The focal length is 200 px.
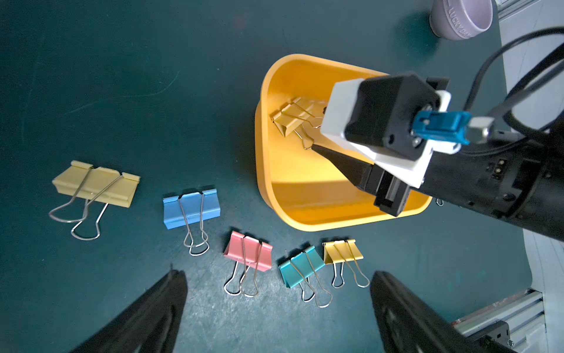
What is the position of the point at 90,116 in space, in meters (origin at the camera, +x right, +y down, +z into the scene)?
(-0.172, -0.046, 0.179)

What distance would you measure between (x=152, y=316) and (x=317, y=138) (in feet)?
0.778

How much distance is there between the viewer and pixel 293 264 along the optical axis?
0.790 ft

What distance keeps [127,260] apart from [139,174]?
0.075m

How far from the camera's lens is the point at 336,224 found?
0.642 feet

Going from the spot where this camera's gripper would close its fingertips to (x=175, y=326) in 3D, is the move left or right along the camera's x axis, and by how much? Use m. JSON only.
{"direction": "left", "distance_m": 0.046}

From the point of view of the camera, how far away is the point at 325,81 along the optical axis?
0.767 feet

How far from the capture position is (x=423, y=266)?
33.9cm

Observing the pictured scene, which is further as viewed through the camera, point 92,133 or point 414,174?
point 92,133

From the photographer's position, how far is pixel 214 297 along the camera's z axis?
209 millimetres

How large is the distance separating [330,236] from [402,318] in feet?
0.663

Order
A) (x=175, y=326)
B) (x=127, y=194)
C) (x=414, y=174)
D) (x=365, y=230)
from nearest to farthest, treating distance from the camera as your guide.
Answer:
1. (x=175, y=326)
2. (x=414, y=174)
3. (x=127, y=194)
4. (x=365, y=230)

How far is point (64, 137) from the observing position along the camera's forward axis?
17.1cm

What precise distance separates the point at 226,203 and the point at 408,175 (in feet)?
0.568

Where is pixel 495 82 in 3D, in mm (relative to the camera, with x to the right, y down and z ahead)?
(549, -209, 497)

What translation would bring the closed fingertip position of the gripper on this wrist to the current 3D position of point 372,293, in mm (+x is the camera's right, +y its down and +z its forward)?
(46, 5, 1)

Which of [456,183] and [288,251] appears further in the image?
[288,251]

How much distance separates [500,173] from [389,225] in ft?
0.674

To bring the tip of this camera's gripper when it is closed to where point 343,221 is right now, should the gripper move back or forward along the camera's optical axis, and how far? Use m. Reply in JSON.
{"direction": "forward", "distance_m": 0.103}

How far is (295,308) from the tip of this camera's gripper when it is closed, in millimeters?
184

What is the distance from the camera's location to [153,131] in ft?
0.649

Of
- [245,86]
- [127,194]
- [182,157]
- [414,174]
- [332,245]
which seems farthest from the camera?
[332,245]

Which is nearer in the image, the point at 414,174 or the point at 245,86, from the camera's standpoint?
the point at 414,174

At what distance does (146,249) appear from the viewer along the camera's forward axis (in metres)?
0.188

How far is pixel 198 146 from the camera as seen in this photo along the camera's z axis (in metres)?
0.213

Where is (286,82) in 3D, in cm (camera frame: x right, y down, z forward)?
(0.8, -9.4, 22.6)

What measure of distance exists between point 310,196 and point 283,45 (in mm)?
192
